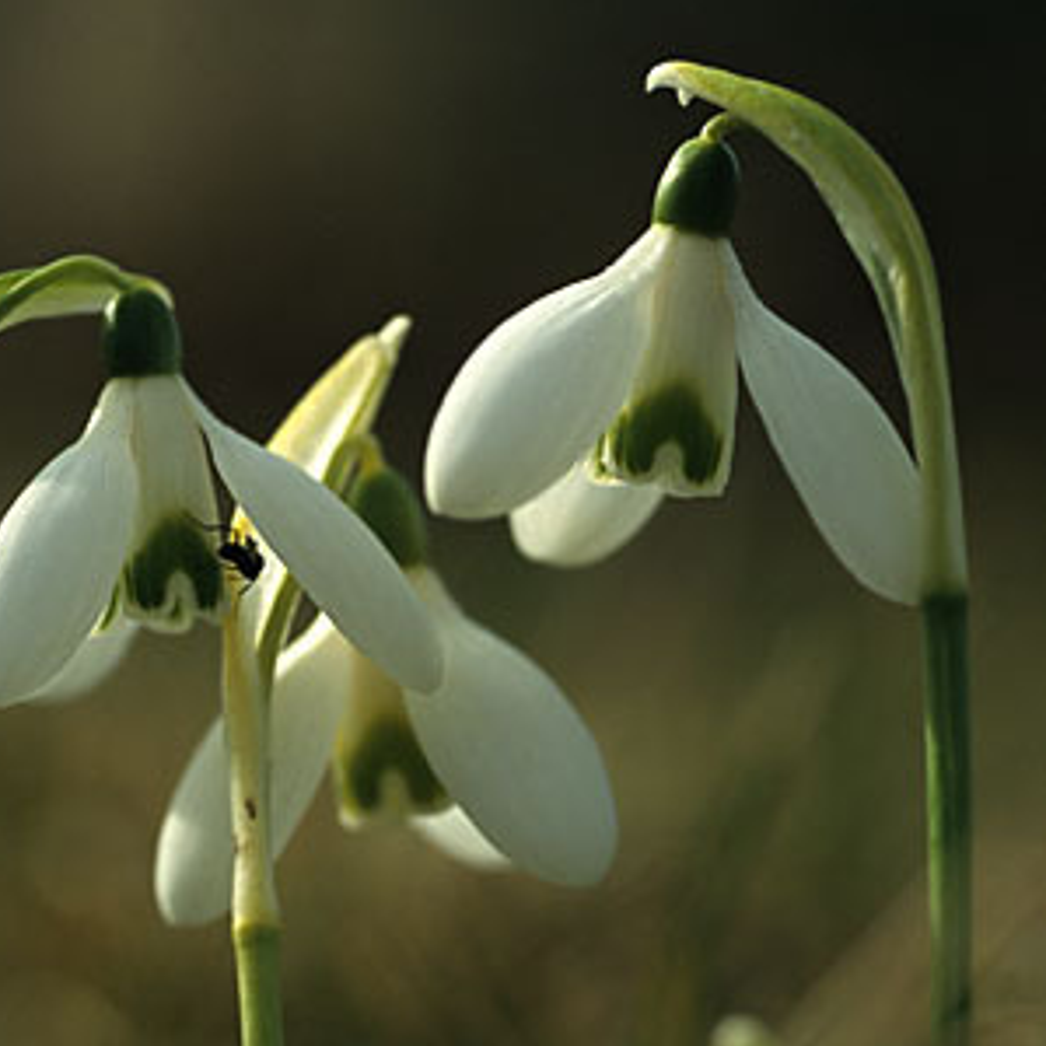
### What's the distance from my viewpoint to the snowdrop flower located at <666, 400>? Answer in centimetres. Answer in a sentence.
The snowdrop flower located at <666, 400> is at a depth of 22.7 cm.

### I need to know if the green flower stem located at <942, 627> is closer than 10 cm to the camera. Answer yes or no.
no

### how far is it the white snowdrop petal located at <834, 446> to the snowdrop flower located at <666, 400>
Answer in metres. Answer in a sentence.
A string stretched from the white snowdrop petal located at <834, 446> to the snowdrop flower located at <666, 400> would measure 0.012 m.

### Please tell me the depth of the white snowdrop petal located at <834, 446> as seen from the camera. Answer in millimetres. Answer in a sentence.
In this image, the depth of the white snowdrop petal located at <834, 446> is roughly 220 mm.

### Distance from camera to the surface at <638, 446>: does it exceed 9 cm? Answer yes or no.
yes

